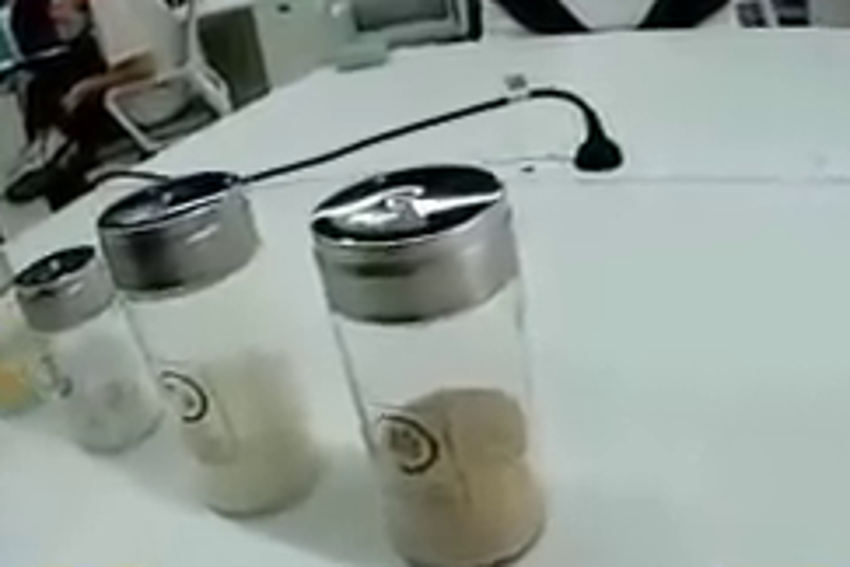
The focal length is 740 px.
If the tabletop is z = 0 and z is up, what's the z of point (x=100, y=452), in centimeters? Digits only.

0.0

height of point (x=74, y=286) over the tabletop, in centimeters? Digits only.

8.2

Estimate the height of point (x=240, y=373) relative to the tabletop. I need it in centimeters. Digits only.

6.2

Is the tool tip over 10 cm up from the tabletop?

No

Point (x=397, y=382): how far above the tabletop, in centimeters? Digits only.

7.9

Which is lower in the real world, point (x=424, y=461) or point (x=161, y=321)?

point (x=424, y=461)

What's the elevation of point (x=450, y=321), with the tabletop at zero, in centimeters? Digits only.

9.6

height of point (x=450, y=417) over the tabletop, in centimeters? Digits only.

6.6

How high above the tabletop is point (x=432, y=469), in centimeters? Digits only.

4.8

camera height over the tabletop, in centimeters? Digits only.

18.9

